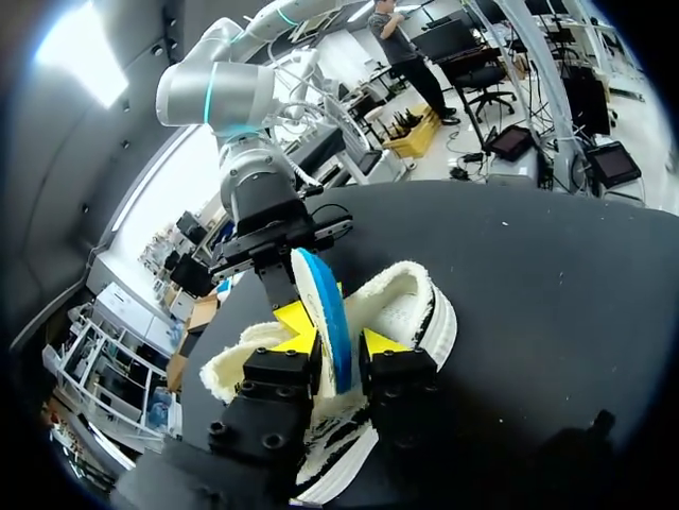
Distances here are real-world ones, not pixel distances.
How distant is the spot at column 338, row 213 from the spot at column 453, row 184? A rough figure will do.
21 centimeters
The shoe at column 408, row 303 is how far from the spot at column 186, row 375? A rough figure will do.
Looks like 63 centimeters.
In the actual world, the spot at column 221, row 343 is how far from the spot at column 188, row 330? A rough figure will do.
Best guess: 95 centimeters.
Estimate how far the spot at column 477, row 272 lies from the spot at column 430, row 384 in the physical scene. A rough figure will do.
Looks like 13 centimeters.
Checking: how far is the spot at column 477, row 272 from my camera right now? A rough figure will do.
Maybe 16 centimeters.
